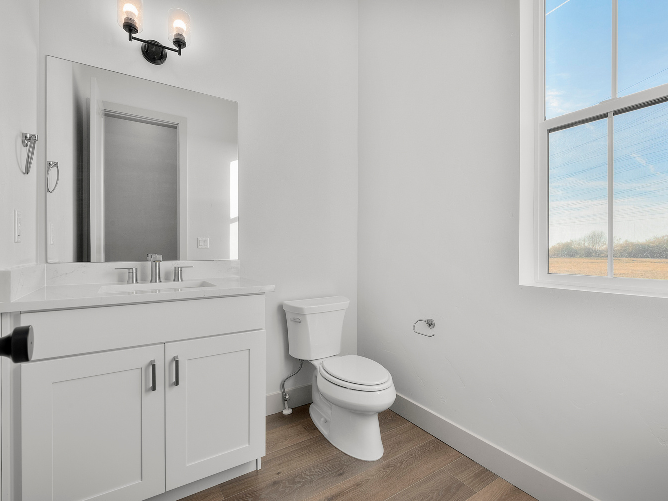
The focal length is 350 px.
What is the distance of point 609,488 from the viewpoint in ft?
3.93

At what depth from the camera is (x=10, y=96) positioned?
1.12 m

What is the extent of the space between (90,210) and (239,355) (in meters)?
0.99

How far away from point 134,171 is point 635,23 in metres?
2.19

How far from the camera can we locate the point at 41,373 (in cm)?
112

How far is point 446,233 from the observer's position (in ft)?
5.96

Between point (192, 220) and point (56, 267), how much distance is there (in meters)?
0.62

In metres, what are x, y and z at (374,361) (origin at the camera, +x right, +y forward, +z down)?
(0.24, 2.05, 0.66)

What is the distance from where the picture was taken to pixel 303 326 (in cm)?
202

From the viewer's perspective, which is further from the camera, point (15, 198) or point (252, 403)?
point (252, 403)

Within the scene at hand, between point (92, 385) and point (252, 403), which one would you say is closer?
point (92, 385)

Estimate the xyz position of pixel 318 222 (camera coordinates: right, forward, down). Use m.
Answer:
(-0.10, 2.32, -0.18)

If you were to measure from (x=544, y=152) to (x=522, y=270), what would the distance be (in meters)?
0.53

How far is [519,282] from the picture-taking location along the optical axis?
149 cm

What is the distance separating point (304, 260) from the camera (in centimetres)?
226

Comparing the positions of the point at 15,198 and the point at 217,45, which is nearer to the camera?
the point at 15,198

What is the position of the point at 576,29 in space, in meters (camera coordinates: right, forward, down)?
(1.00, 1.41, -0.91)

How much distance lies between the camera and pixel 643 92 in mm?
1205

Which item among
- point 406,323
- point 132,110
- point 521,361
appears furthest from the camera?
point 406,323

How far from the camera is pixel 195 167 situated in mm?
1891

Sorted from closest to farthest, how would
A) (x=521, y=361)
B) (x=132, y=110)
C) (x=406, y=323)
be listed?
(x=521, y=361), (x=132, y=110), (x=406, y=323)

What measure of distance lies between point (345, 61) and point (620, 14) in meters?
1.57

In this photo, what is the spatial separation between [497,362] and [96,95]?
2245 mm
